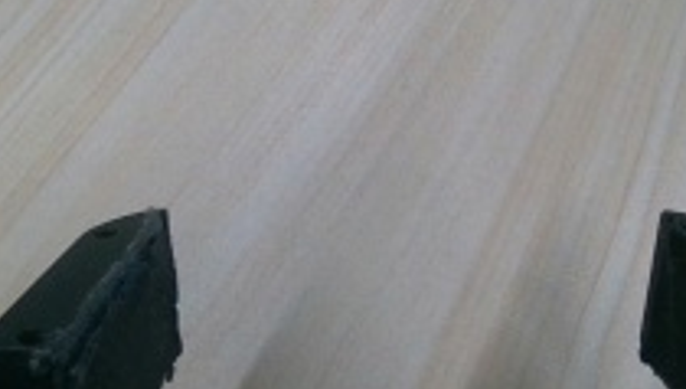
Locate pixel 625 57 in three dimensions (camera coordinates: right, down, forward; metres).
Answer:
(0.064, -0.031, 0.159)

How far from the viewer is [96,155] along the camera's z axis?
0.15 m

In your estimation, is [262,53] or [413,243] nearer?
[413,243]

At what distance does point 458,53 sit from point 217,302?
7.7 centimetres

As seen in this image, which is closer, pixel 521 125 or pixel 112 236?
pixel 112 236

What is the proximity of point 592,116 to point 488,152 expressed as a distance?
0.082 ft

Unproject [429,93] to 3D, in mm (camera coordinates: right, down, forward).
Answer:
(19, -22, 155)

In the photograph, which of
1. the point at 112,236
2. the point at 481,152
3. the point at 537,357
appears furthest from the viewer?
the point at 481,152

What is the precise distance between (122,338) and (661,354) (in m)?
0.07

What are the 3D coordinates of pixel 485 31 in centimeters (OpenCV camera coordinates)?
(3.3, -3.7, 16.3)

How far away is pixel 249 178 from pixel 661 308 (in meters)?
0.08

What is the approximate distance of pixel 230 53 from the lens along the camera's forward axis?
0.526 feet

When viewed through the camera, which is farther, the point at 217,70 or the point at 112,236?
the point at 217,70

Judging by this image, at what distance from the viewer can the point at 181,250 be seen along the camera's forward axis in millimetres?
138

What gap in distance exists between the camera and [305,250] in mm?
138

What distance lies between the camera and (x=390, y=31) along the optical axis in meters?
0.16

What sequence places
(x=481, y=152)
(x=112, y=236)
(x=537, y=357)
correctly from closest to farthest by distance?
(x=112, y=236)
(x=537, y=357)
(x=481, y=152)

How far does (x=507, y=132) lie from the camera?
15.0 centimetres

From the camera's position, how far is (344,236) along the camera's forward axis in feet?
0.46

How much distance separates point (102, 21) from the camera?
0.17m

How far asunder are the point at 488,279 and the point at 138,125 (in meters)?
0.08

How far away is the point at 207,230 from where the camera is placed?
0.460 feet

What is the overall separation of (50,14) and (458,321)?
0.12m
